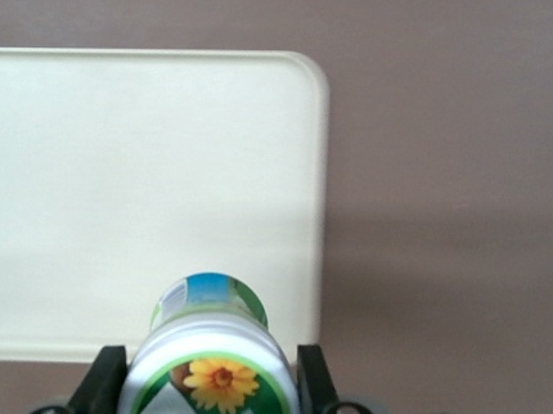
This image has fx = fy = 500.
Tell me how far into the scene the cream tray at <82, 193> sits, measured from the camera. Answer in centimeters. 41.2 cm.
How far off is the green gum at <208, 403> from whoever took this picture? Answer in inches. 5.4 in.
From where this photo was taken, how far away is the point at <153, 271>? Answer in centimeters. 42.8 cm.
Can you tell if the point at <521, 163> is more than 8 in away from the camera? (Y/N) Y.
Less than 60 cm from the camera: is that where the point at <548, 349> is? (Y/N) Y.
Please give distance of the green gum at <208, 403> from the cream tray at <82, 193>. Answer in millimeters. 319 mm.
